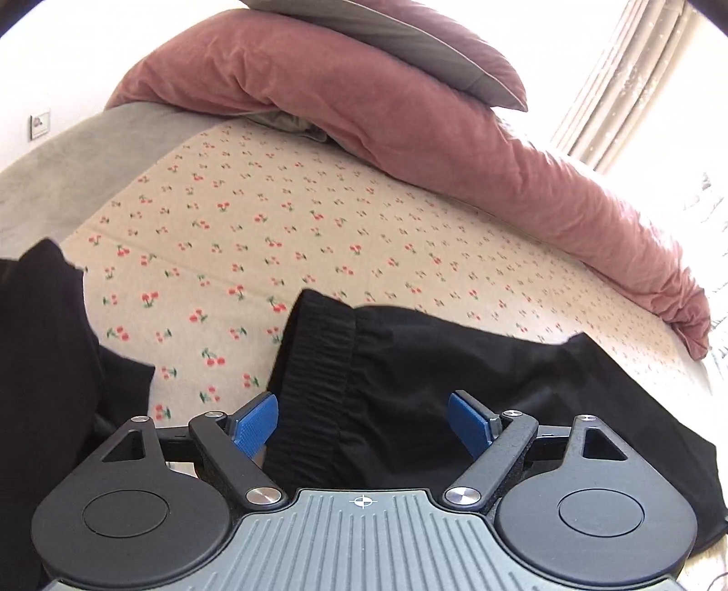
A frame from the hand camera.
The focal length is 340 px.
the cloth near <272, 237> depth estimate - 32.9 centimeters
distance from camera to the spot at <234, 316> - 25.1 centimeters
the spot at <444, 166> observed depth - 48.2 centimeters
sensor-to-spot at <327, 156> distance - 49.0 centimeters
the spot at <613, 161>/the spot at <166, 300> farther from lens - the spot at <613, 161>
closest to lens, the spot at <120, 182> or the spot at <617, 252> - the spot at <120, 182>
